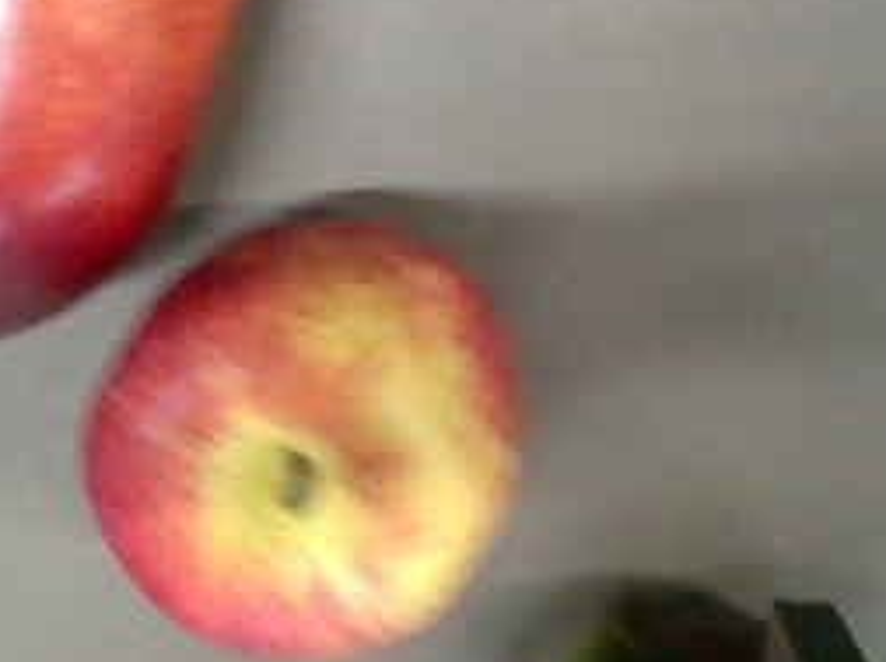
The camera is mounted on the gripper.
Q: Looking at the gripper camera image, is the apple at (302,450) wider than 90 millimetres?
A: no
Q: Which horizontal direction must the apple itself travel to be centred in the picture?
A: right
